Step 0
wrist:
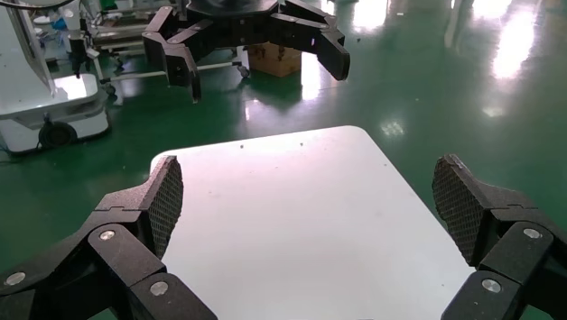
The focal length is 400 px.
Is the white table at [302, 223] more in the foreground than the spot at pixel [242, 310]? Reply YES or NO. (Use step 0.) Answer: NO
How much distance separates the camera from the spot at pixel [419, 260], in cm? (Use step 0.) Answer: 74.3 cm
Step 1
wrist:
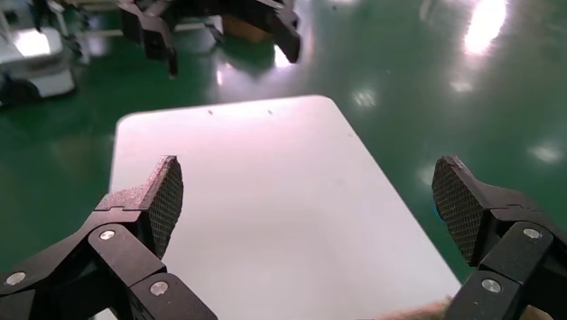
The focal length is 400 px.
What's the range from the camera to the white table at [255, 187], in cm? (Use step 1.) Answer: 85.3 cm
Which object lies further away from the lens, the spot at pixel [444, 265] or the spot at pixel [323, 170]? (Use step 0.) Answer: The spot at pixel [323, 170]
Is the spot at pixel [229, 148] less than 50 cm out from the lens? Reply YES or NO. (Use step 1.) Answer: NO
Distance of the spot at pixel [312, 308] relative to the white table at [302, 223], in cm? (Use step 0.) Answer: 20.2 cm
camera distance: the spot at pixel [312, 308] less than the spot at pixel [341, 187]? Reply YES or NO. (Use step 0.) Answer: YES
